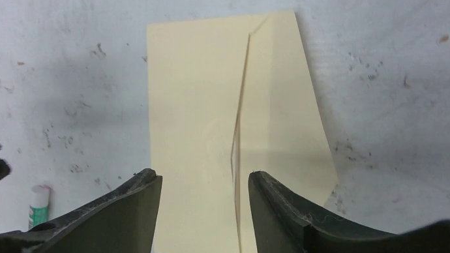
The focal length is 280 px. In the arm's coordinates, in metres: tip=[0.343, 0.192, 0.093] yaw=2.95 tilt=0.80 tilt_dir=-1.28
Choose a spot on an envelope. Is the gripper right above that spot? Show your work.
Envelope: at (236, 124)
Going straight down, the gripper lands at: (251, 147)
Error right in the picture ≈ -0.013 m
Error up in the picture ≈ 0.018 m
Picture right, in the arm's axes = (cos(yaw), sin(yaw)) = (cos(2.95), sin(2.95)) = (-0.982, 0.190)
Picture up, in the arm's axes = (-sin(yaw), cos(yaw)) = (-0.190, -0.982)
Move = error right · picture right + error up · picture up = -0.013 · (-0.982, 0.190) + 0.018 · (-0.190, -0.982) = (0.009, -0.020) m
New position = tip + move = (0.343, 0.192) + (0.009, -0.020) = (0.352, 0.172) m
Distance to move = √(0.009² + (-0.020)²) = 0.022 m
Lined up (within 0.02 m)? 0.022 ≥ 0.02, so no
